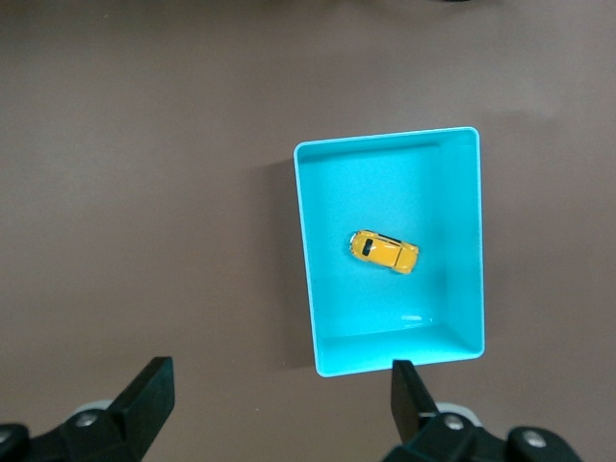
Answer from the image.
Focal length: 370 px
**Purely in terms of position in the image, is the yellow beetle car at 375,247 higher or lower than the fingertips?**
higher

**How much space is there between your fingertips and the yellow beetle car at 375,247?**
407 millimetres

